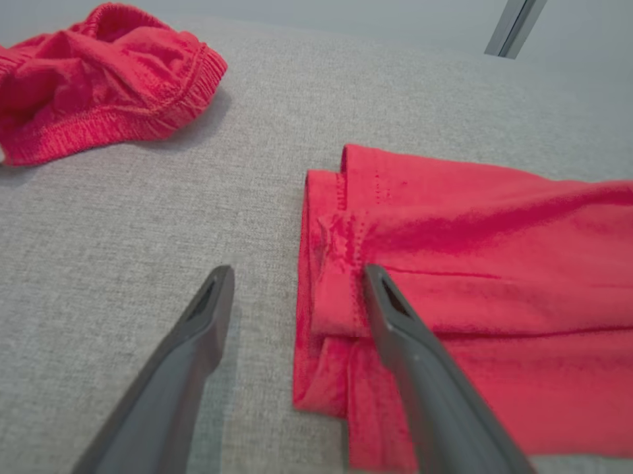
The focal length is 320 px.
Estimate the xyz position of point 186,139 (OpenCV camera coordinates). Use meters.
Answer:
(-0.068, -0.051, 0.166)

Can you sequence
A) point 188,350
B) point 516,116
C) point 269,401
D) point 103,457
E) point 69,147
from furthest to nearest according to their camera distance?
point 516,116
point 69,147
point 269,401
point 188,350
point 103,457

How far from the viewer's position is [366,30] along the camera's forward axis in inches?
20.96

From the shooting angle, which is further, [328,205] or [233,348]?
[328,205]

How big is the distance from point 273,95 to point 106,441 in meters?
0.195

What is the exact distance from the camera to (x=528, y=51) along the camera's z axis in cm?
55.9

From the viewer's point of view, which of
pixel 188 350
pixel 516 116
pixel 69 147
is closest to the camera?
pixel 188 350

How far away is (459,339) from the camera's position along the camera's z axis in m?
0.109

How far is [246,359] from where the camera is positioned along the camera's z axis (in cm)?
10.7

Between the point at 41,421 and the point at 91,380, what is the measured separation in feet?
0.055

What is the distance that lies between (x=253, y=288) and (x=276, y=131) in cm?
9.6

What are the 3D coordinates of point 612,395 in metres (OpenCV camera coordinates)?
(0.098, 0.052, 0.107)

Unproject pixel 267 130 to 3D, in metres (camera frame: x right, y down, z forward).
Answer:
(-0.028, -0.060, 0.179)

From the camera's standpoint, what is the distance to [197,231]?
0.133 m

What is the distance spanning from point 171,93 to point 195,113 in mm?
15

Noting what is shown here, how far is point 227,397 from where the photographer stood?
10.1 centimetres

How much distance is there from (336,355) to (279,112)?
14.5 centimetres

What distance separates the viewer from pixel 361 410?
0.096 meters

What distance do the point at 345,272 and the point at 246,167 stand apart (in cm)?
8.1

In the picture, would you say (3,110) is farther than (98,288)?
Yes

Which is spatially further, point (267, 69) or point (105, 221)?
point (267, 69)

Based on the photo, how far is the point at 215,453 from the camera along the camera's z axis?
9.3 centimetres

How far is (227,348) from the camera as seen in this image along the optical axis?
0.109m
